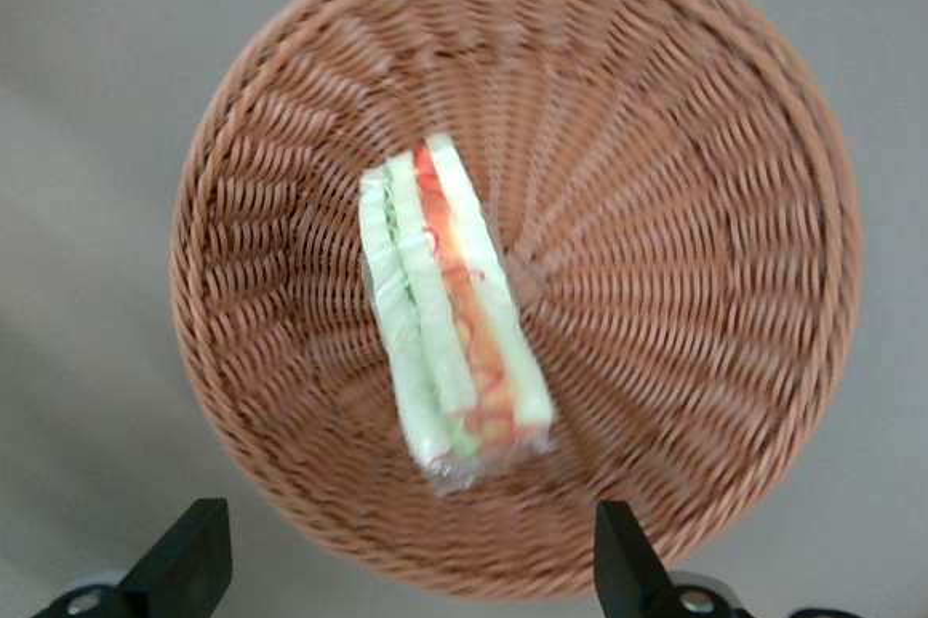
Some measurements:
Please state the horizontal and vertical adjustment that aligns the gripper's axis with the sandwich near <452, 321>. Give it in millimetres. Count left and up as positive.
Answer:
[-9, 40]
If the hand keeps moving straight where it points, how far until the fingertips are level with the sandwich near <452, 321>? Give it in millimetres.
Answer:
57
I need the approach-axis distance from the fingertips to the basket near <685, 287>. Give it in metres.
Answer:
0.143
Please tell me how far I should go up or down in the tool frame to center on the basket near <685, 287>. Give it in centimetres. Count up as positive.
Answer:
4.1
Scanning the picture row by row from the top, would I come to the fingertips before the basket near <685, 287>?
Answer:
no
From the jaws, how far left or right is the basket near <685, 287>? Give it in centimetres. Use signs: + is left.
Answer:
-12.0
